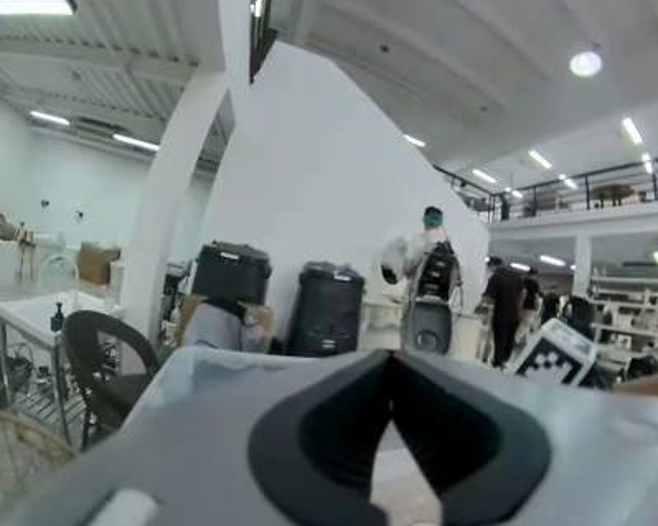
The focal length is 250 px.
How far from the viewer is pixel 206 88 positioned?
1594 mm

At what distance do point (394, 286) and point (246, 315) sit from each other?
206.4 cm

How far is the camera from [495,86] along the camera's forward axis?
4.257 meters

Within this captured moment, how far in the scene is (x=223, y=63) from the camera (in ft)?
4.978

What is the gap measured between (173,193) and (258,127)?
1.381 metres

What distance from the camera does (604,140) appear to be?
11.920ft

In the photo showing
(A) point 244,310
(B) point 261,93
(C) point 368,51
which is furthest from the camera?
(C) point 368,51

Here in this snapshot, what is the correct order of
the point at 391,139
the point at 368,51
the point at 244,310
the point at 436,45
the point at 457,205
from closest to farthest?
the point at 244,310 → the point at 391,139 → the point at 457,205 → the point at 436,45 → the point at 368,51

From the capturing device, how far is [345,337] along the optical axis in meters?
2.153

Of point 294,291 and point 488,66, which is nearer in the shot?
point 294,291

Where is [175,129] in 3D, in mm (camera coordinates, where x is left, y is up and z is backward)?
(1153, 909, -1572)

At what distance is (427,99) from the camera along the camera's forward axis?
5587mm

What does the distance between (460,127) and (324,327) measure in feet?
24.549

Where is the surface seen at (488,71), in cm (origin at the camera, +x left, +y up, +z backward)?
(-355.9, 446.9, -394.8)

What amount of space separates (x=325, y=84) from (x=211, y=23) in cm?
185.3

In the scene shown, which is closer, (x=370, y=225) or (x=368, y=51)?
(x=370, y=225)

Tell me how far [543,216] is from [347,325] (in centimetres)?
481.3

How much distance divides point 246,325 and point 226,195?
1612 mm

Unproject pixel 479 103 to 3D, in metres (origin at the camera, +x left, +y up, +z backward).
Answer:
(-3.886, 4.292, -4.989)

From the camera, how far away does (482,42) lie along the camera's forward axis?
329.3cm

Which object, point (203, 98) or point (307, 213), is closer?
point (203, 98)

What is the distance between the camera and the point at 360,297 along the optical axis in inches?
88.21

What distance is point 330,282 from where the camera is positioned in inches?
82.50
